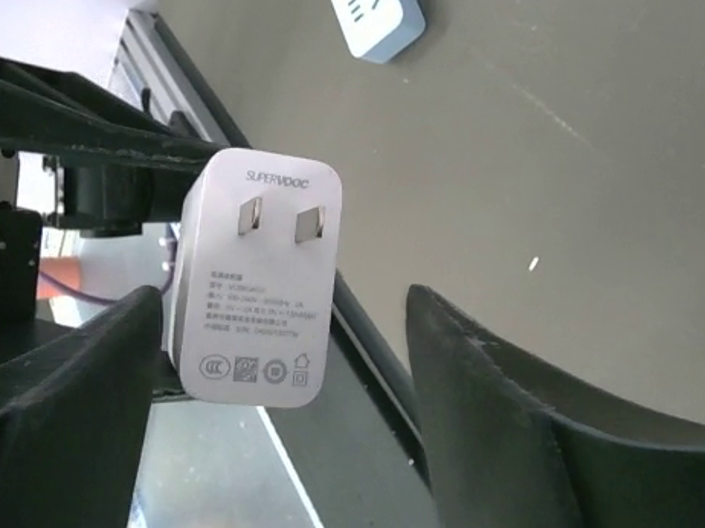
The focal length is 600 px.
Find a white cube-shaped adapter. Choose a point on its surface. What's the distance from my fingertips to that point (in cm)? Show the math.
Where the fingertips would meet: pixel (283, 297), depth ~ 14.9 cm
White cube-shaped adapter: pixel (260, 234), depth ~ 12.9 cm
Ahead = object depth - fingertip depth = 12.9 - 14.9 = -2.0 cm
Right of the fingertips ~ -0.5 cm
Down from the fingertips ~ -1.6 cm
Distance = sqrt(ahead**2 + right**2 + down**2) = sqrt((-2.0)**2 + (-0.5)**2 + (-1.6)**2) = 2.6 cm
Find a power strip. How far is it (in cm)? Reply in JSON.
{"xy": [376, 5], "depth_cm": 36.1}
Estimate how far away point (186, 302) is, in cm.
12.4
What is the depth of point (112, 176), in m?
0.503
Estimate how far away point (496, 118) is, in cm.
32.7
